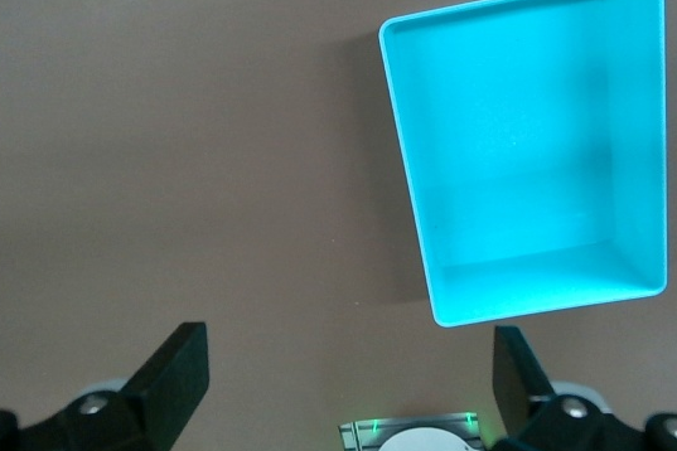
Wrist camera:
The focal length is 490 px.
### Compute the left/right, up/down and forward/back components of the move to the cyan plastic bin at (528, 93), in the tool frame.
Move the gripper 169 mm to the right, 88 mm up and 380 mm forward.

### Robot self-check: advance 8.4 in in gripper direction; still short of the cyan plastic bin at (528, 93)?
yes

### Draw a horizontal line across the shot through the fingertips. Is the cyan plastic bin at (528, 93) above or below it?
The cyan plastic bin at (528, 93) appears above the fingertips in the shot.

